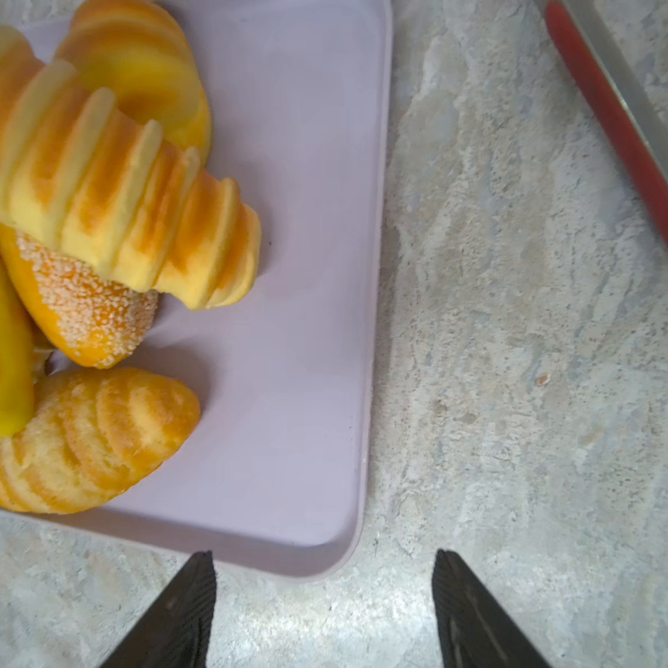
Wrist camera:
gripper translation to the fake bread located at (38, 157) (cm): left 9, up 9, forward 8
